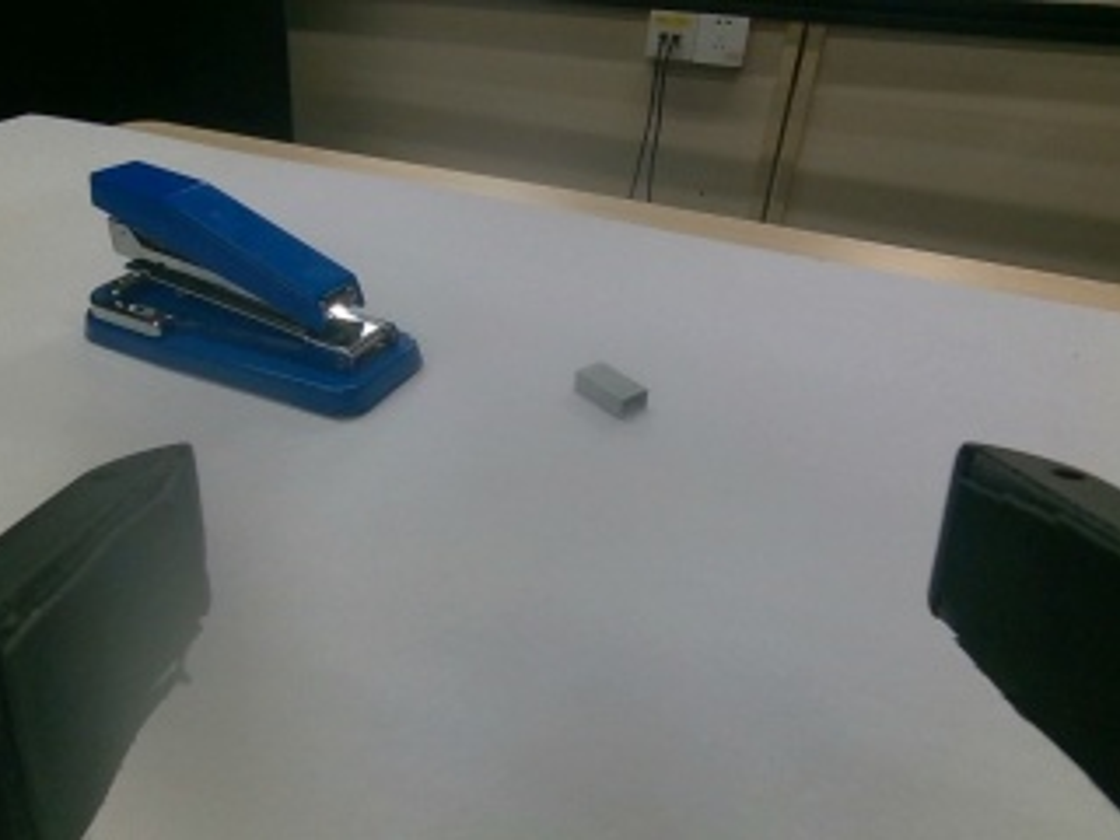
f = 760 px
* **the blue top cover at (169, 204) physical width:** 0.024 m
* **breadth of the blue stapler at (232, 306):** 0.059 m
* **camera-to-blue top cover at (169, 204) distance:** 0.268 m
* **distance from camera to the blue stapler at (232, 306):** 0.275 m
